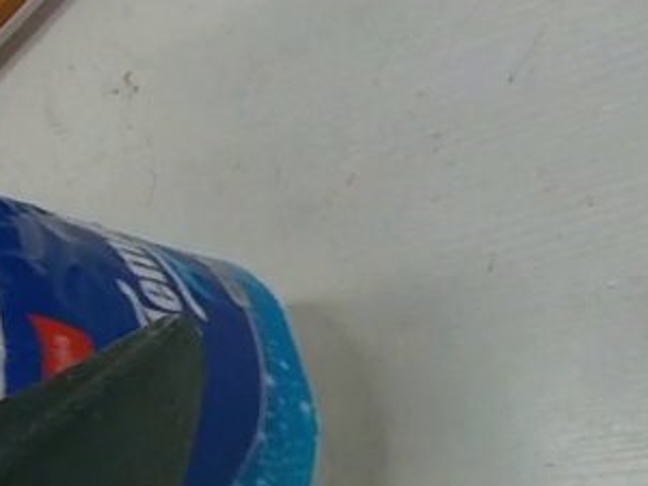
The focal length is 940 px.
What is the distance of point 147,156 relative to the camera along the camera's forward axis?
0.427 meters

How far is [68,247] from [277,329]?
66 mm

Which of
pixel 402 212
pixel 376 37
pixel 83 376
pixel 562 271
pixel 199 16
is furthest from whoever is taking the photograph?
pixel 199 16

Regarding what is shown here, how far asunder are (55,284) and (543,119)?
169 mm

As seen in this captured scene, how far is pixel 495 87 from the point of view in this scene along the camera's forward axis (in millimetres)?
329

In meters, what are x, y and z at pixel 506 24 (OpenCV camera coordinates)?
(0.067, -0.080, 0.335)

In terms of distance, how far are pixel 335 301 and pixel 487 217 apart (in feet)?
0.211

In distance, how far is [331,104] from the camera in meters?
0.373

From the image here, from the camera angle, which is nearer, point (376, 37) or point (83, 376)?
point (83, 376)

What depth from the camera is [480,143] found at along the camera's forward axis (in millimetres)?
325

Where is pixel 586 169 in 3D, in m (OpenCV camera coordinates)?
(0.086, -0.024, 0.298)

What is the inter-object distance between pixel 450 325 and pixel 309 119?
11.2 cm

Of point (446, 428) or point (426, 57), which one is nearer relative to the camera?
point (446, 428)

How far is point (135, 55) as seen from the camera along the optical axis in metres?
0.456

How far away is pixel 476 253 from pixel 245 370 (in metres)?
0.098

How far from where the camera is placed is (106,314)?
23.0cm

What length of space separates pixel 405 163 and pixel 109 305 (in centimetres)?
14.3

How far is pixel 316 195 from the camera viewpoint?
0.363m

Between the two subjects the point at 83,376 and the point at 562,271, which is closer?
the point at 83,376

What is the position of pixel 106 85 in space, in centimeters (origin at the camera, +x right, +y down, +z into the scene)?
(-9.9, -7.4, 46.0)

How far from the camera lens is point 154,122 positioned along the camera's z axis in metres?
0.432

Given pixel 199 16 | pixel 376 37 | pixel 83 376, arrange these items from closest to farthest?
pixel 83 376 → pixel 376 37 → pixel 199 16

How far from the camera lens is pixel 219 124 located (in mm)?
407
